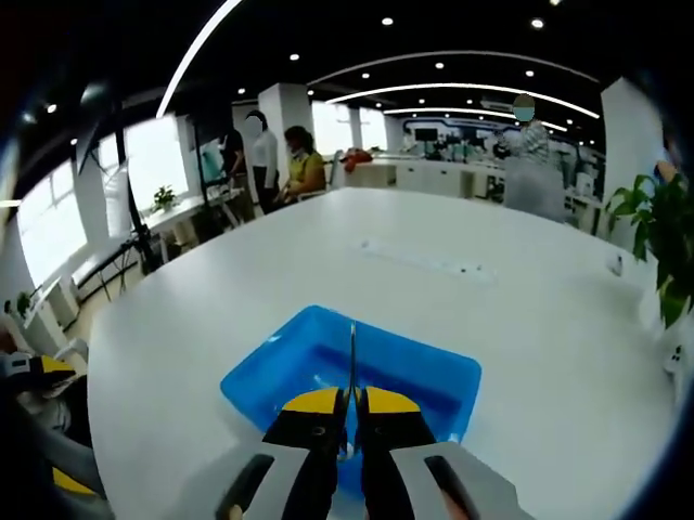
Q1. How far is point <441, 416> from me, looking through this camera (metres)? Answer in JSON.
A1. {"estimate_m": 0.16}

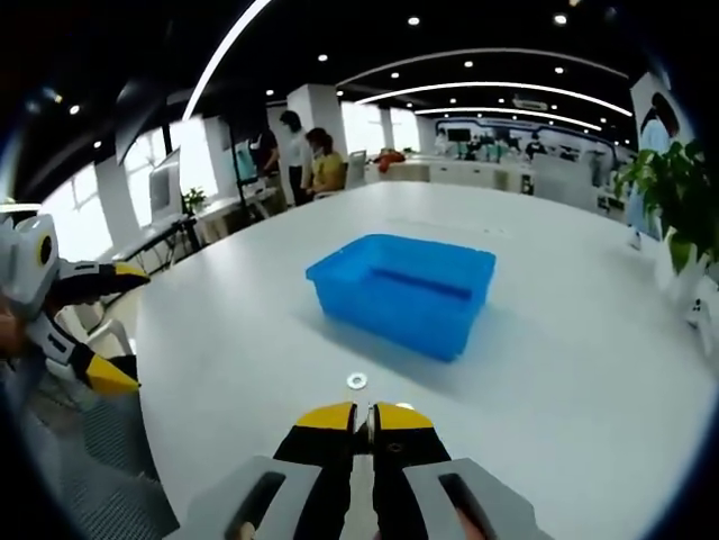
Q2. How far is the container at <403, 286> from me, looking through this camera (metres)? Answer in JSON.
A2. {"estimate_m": 0.28}

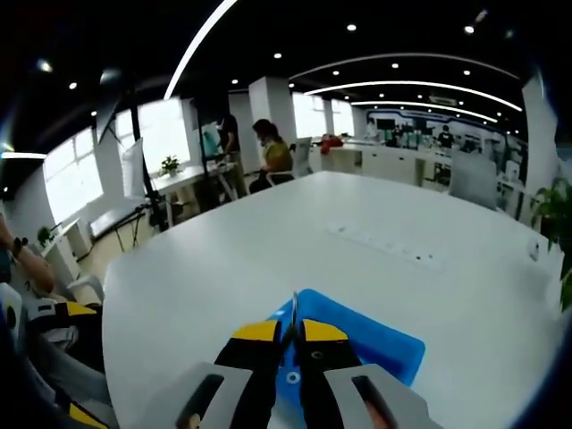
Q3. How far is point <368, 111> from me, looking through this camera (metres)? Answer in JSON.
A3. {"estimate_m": 4.91}

